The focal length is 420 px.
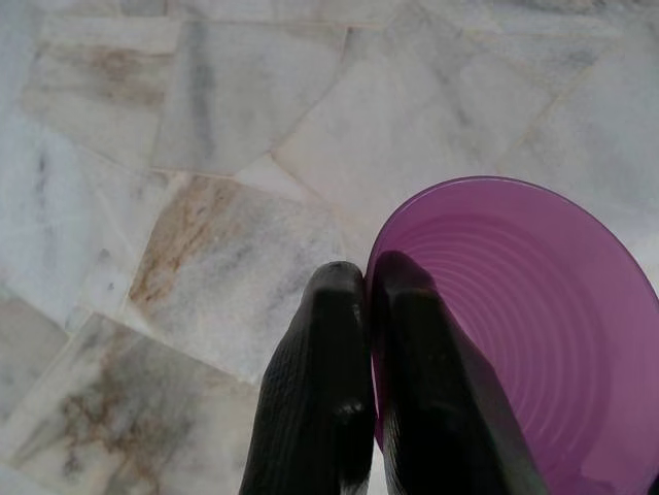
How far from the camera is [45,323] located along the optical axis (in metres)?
0.842

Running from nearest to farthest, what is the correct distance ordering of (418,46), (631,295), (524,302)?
(631,295) → (524,302) → (418,46)

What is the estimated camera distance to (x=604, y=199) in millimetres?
675

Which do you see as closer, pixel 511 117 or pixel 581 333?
pixel 581 333

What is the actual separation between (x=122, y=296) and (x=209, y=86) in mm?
454

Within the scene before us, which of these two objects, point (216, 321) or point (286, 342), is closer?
point (286, 342)

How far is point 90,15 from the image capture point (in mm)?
923

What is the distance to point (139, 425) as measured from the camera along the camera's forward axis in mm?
766

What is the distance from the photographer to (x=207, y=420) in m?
0.741

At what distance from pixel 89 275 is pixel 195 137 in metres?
0.349

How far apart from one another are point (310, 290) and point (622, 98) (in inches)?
32.73

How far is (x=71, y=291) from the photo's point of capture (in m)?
0.840

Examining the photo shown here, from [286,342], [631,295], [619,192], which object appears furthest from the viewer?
[619,192]

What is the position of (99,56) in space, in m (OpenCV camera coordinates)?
(-0.505, -0.419, 0.905)

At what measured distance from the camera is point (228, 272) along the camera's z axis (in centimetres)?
77.5

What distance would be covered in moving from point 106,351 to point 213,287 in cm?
25.1

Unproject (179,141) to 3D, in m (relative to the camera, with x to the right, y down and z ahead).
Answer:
(-0.306, -0.215, 0.840)

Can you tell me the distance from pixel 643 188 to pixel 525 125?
208 millimetres

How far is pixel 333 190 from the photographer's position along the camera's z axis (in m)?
0.763

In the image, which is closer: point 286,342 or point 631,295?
point 286,342

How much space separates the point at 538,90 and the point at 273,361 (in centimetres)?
80.6

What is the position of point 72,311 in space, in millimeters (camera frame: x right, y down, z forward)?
(-517, 126, 833)

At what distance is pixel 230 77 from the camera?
2.765 ft
